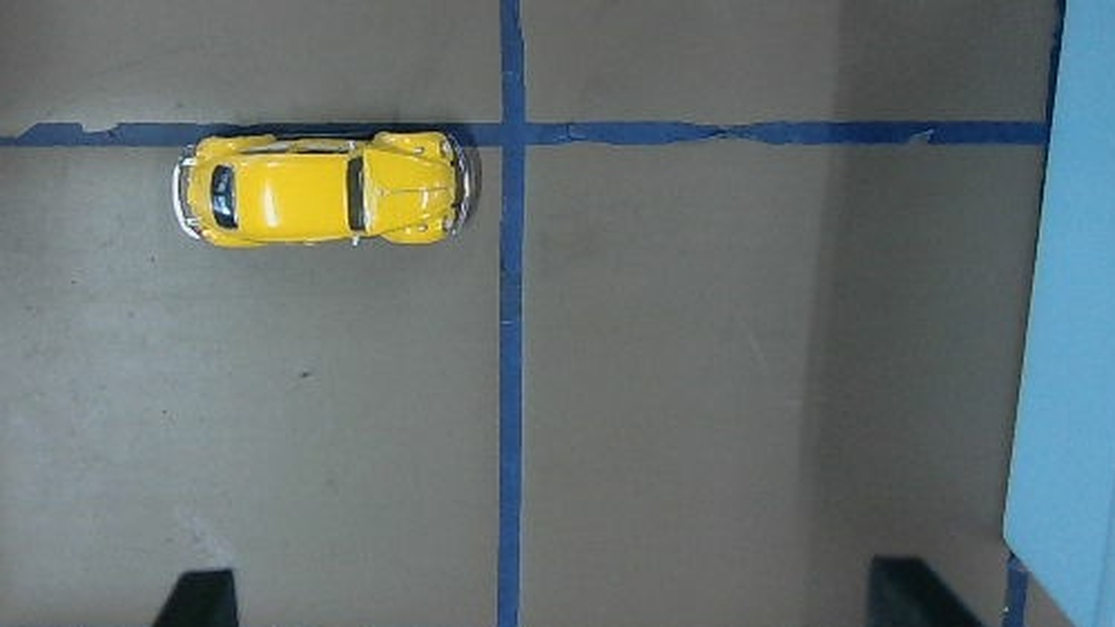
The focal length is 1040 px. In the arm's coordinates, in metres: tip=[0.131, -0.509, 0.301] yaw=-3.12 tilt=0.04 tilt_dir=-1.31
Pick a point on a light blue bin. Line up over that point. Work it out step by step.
Light blue bin: at (1091, 521)
Where the gripper would land: (503, 292)
Gap right in the picture ≈ 0.222 m
Gap up in the picture ≈ -0.082 m
Picture right, in the arm's axes = (cos(yaw), sin(yaw)) = (cos(-3.12), sin(-3.12)) = (-1.000, -0.022)
Picture up, in the arm's axes = (-sin(yaw), cos(yaw)) = (0.022, -1.000)
Move = gap right × picture right + gap up × picture up = 0.222 × (-1.000, -0.022) + (-0.082) × (0.022, -1.000) = (-0.224, 0.077) m
New position = tip + move = (0.131, -0.509) + (-0.224, 0.077) = (-0.093, -0.432) m
Length of the move = √((-0.224)² + 0.077²) = 0.237 m
Already lined up (within 0.02 m)? 0.237 ≥ 0.02, so no
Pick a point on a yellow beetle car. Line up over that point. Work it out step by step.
Yellow beetle car: at (398, 186)
Where the gripper would land: (503, 292)
Gap right in the picture ≈ -0.043 m
Gap up in the picture ≈ 0.049 m
Picture right, in the arm's axes = (cos(yaw), sin(yaw)) = (cos(-3.12), sin(-3.12)) = (-1.000, -0.022)
Picture up, in the arm's axes = (-sin(yaw), cos(yaw)) = (0.022, -1.000)
Move = gap right × picture right + gap up × picture up = -0.043 × (-1.000, -0.022) + 0.049 × (0.022, -1.000) = (0.044, -0.048) m
New position = tip + move = (0.131, -0.509) + (0.044, -0.048) = (0.175, -0.557) m
Length of the move = √(0.044² + (-0.048)²) = 0.065 m
Already lined up (within 0.02 m)? 0.065 ≥ 0.02, so no
